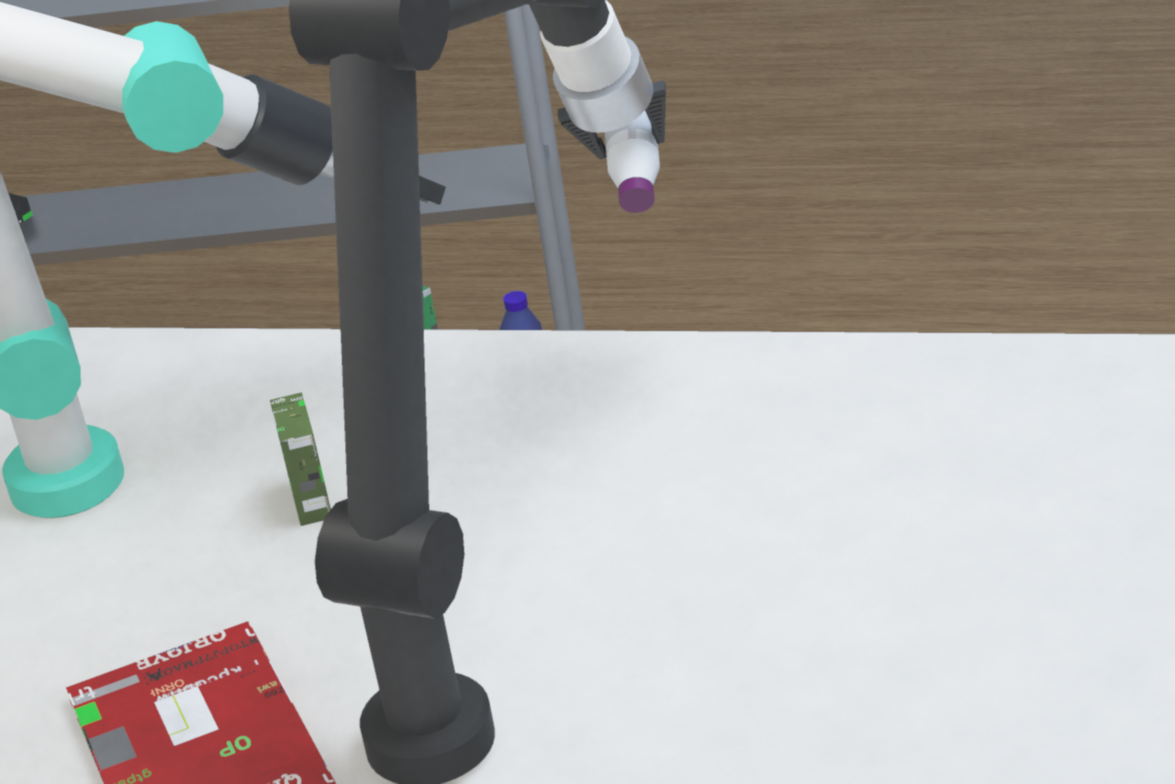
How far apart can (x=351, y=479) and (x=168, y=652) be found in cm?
32.9

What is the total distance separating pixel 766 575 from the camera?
1.91 metres

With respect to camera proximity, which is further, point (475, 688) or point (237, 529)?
point (237, 529)

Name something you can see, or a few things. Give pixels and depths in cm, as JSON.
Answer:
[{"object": "box", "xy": [301, 458], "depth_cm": 201.6}]

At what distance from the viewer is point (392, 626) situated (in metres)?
1.70

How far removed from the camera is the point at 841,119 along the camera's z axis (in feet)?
14.29

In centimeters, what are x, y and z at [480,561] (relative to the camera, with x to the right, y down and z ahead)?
(-8.8, 14.0, 197.7)

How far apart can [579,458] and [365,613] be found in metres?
0.42

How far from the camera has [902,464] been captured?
6.607ft

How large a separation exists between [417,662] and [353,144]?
0.38 metres

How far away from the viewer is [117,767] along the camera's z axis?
1797 millimetres

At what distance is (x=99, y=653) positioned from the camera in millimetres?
1940

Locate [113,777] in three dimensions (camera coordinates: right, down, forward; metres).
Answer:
(-0.354, 0.287, 1.789)

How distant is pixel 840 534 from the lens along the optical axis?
194.4 centimetres

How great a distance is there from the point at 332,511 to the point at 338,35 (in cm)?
34.3

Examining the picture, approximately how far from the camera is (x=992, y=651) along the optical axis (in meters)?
1.80

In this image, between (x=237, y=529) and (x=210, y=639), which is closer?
(x=210, y=639)
